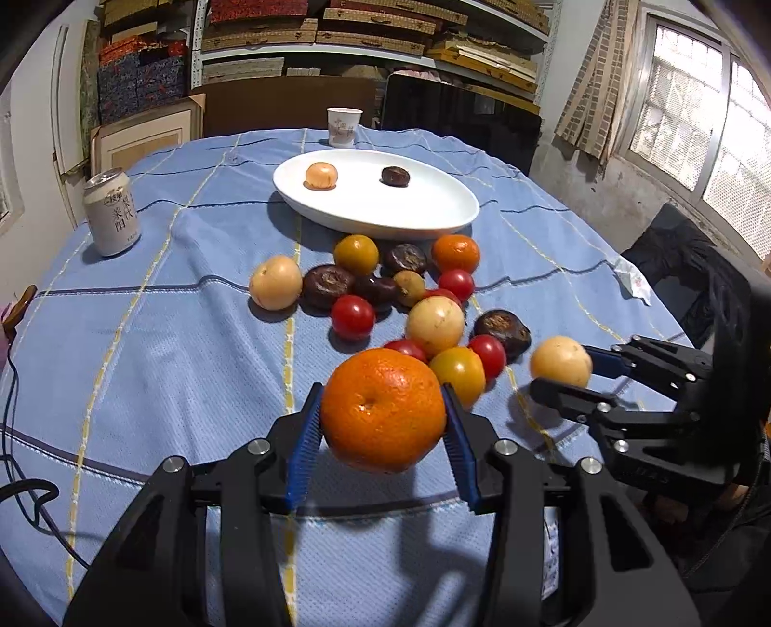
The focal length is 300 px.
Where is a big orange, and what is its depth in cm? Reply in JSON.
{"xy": [384, 416], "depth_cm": 9.0}
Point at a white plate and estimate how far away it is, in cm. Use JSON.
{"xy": [434, 205], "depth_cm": 37.6}
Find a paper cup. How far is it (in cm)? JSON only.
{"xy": [341, 118], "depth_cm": 50.0}
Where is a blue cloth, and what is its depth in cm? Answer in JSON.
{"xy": [143, 356], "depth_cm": 16.2}
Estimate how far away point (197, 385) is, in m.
0.159
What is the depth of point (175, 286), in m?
0.214
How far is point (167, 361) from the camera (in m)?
0.164
